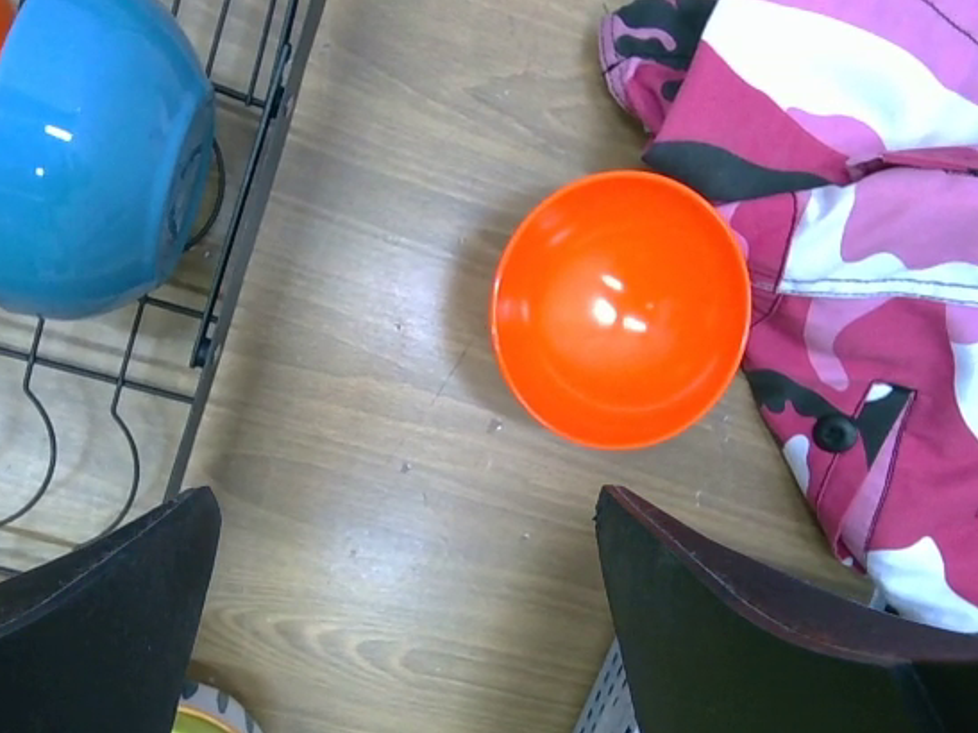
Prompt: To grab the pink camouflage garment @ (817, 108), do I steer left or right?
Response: Pretty sure it's right.

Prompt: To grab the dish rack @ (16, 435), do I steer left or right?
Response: Pretty sure it's left.

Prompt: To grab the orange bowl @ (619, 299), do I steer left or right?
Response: Pretty sure it's right.

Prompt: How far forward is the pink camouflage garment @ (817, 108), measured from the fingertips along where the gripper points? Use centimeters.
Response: Looks like 19.9 cm.

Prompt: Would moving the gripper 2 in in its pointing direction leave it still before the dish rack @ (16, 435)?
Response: yes

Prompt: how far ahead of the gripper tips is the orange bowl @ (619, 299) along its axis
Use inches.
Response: Around 6.2 in forward.

